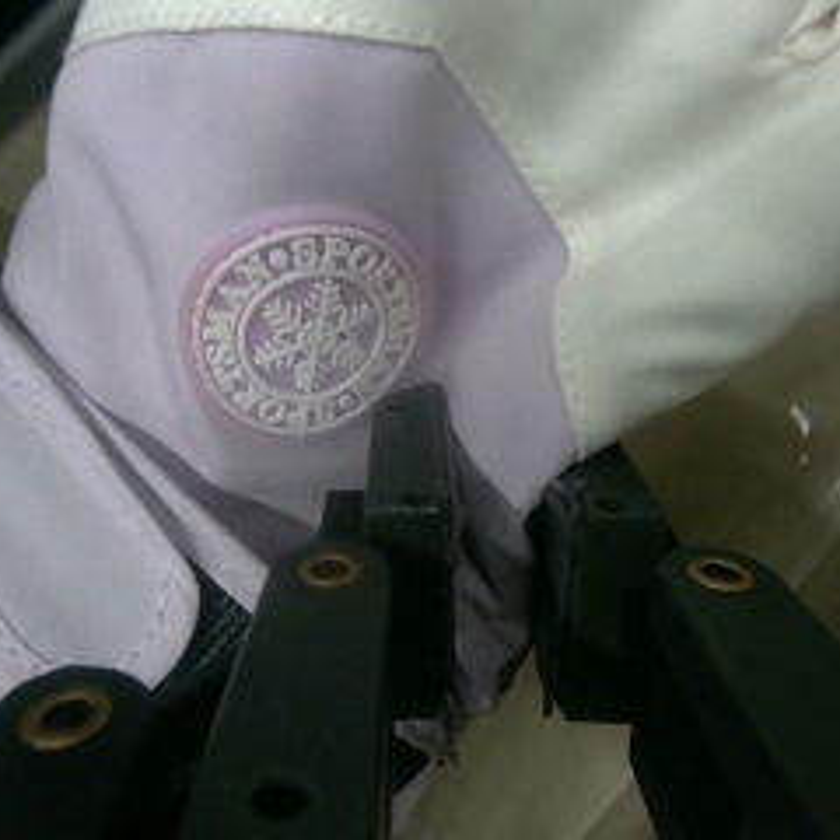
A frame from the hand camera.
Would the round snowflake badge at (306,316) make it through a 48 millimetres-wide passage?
Yes

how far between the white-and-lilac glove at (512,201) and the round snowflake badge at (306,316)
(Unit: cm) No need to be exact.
3 centimetres or so.

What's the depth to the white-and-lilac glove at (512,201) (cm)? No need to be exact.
Looks like 9 centimetres.

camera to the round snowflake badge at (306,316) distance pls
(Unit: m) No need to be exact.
Roughly 0.09 metres from the viewpoint.

